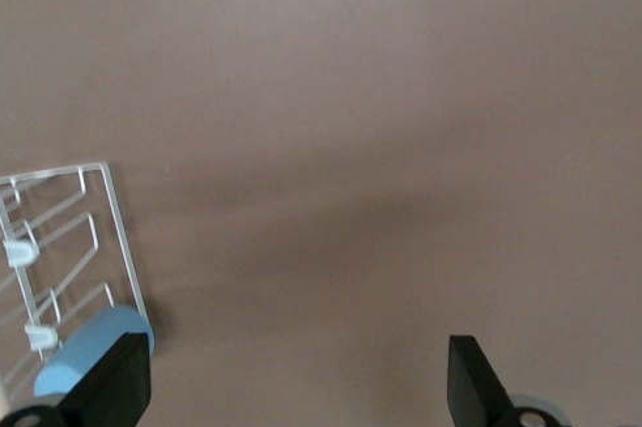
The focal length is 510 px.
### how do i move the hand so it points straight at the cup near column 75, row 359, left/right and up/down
left 22.8 cm and down 15.2 cm

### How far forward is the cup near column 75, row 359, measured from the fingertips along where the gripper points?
about 28.5 cm

